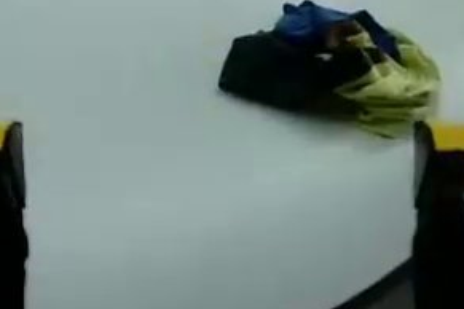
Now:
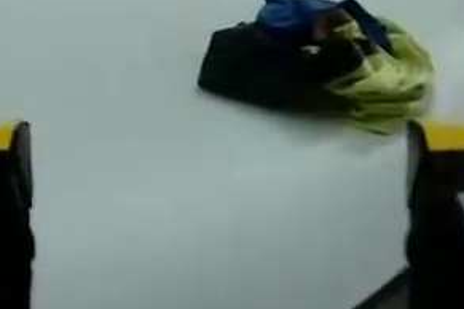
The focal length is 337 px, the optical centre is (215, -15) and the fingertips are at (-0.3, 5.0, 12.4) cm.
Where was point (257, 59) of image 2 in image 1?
[275, 65]
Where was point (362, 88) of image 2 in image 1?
[370, 93]
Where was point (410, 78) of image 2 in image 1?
[416, 85]
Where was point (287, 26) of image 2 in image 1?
[303, 34]
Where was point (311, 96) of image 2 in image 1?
[325, 100]
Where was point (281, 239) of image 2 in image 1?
[290, 231]
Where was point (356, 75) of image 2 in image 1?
[364, 81]
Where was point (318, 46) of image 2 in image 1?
[330, 54]
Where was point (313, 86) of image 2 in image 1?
[326, 90]
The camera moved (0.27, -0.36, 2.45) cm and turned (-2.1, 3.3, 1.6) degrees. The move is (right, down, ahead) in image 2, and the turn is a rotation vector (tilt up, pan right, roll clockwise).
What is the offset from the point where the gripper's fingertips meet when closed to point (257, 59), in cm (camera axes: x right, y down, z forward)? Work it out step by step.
Match in image 1: (275, 65)
Lens distortion: small
Without the rotation = (275, 65) rotated by (2.1, -3.3, -1.6) degrees = (257, 50)
Shift in y = 50 - 59 = -9 px, too small to triangulate
Estimated depth ≈ 32.1 cm
Right of the camera ≈ 4.1 cm
Down from the camera ≈ 7.2 cm
From the fingertips = (right, down, depth) - fingertips = (4.1, 7.2, 32.1) - (-0.3, 5.0, 12.4) = (4.4, 2.2, 19.7) cm
Is that point where the fingertips would close? no
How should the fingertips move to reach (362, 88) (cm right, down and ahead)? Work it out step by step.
Match in image 1: (370, 93)
Lens distortion: too large to triangulate
Estimated depth ≈ 27.8 cm
Right of the camera ≈ 13.5 cm
Down from the camera ≈ 9.5 cm
From the fingertips = (right, down, depth) - fingertips = (13.5, 9.5, 27.8) - (-0.3, 5.0, 12.4) = (13.8, 4.5, 15.4) cm
Is that point where the fingertips would close? no
